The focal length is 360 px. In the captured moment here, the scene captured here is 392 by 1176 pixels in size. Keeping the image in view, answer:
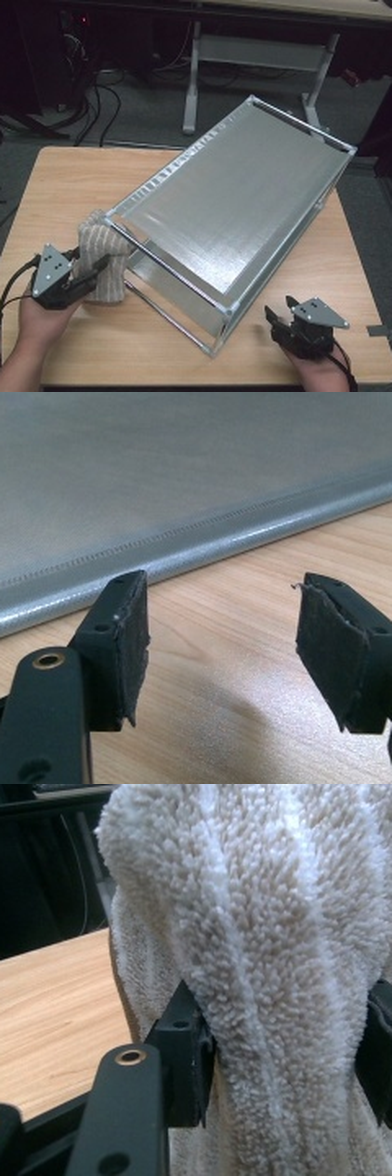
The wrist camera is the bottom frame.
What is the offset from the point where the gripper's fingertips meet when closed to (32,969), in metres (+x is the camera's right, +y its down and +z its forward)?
(-0.203, -0.019, 0.305)

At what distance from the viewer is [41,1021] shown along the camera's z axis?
1.080 ft

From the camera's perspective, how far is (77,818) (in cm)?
147.6

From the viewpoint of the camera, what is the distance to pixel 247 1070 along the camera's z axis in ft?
0.262

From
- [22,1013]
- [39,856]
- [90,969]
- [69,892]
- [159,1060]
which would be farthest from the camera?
[69,892]

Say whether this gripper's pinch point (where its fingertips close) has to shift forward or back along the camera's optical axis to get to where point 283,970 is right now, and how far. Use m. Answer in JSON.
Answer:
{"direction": "back", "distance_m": 0.037}

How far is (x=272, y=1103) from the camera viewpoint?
0.080 meters

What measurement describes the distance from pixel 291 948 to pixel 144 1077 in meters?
0.039

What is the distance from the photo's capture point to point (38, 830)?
5.214ft

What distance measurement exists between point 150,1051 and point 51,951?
0.409 m

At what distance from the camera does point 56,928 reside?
1.539 meters

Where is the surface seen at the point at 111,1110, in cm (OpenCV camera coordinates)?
(-1.3, 2.1, 5.9)

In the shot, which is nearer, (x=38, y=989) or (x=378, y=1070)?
(x=378, y=1070)

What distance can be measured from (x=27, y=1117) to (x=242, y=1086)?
207 millimetres

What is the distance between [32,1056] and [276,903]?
0.893ft

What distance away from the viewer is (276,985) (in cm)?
7.5

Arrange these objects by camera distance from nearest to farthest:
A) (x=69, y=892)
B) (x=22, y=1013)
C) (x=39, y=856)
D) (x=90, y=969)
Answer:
(x=22, y=1013) < (x=90, y=969) < (x=39, y=856) < (x=69, y=892)

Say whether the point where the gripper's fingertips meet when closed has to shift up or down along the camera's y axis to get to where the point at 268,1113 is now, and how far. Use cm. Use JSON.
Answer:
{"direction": "down", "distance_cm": 2.3}

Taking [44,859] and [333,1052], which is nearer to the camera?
[333,1052]

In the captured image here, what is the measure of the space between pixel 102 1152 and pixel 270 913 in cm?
5.1

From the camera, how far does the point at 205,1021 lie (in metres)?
0.082

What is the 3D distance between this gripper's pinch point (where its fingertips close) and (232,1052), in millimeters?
36

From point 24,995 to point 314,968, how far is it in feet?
1.157

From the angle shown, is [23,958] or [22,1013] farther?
[23,958]

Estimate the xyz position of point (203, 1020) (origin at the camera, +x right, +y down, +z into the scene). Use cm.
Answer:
(0.2, 0.9, 8.2)

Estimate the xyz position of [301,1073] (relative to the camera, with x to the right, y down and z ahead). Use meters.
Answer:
(0.024, 0.021, 0.078)

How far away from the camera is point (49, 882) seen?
1556mm
